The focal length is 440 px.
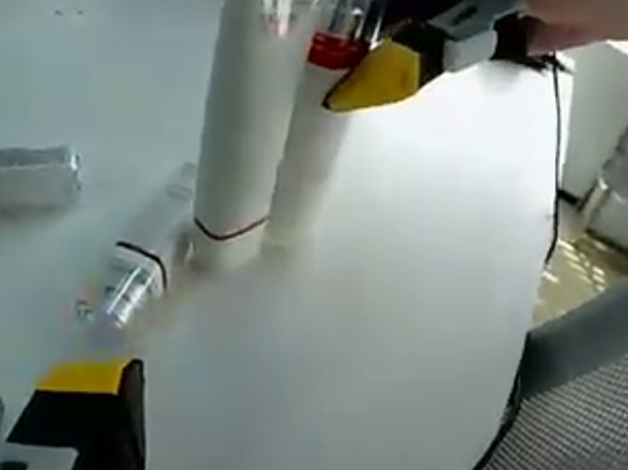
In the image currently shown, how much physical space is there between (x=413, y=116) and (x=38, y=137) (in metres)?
0.391

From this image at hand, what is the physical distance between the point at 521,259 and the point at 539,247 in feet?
0.113

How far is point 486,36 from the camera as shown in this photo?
0.202m

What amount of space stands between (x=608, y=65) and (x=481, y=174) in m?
1.967

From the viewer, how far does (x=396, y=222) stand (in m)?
0.325

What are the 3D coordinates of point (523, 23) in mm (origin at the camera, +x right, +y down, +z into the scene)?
(133, -136, 237)

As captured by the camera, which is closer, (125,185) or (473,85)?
(125,185)

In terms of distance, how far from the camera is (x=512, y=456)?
193 millimetres

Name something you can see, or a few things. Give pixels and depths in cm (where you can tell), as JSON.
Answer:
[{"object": "small clear bottle", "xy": [133, 272]}, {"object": "tall white tube", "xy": [251, 92], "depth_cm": 17.1}, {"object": "white table", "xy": [372, 330], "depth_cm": 24.2}, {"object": "white bottle", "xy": [316, 127], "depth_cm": 21.9}]

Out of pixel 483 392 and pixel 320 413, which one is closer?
pixel 320 413

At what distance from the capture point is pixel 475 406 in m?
0.214

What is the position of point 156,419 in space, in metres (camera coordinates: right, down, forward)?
(-0.072, 0.082, 0.173)

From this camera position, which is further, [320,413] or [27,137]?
[27,137]

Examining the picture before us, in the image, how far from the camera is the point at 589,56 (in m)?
1.740

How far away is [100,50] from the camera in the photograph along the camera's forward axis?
404 mm

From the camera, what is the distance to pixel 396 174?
1.231 ft

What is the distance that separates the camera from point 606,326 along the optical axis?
8.68 inches

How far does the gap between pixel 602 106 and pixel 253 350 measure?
2.290 m
